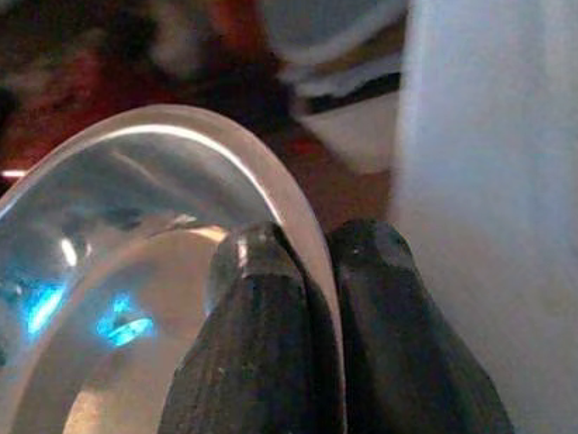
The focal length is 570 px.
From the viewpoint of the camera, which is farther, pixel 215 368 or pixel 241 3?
pixel 241 3

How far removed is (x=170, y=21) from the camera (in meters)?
0.991

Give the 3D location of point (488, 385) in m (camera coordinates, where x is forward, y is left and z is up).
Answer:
(0.063, -0.022, -0.018)

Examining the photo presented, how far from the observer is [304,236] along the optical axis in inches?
3.46

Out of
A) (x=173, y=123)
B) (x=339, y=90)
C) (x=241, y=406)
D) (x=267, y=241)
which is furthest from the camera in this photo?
(x=339, y=90)

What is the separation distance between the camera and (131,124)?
14.5cm

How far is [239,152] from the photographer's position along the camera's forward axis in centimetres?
11.0

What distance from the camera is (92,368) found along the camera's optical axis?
0.558 ft

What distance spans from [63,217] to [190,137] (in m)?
0.067

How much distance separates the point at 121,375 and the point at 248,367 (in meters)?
0.112

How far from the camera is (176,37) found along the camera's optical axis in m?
1.006

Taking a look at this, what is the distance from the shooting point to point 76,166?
0.161m

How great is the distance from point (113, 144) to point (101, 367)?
0.067 m

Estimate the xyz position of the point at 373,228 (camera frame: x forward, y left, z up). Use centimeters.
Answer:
(8.9, -1.3, -0.2)

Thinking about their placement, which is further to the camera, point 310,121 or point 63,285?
point 310,121

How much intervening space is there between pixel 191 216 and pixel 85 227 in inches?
1.66

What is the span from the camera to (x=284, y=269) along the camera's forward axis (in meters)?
0.079

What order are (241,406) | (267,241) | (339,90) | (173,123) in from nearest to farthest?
1. (241,406)
2. (267,241)
3. (173,123)
4. (339,90)

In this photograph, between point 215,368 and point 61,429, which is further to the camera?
point 61,429

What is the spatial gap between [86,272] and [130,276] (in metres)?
0.019

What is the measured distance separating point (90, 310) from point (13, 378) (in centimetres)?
3.4

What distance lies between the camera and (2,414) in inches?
6.87

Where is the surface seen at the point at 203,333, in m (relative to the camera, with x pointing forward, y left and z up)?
(0.072, 0.011, -0.015)
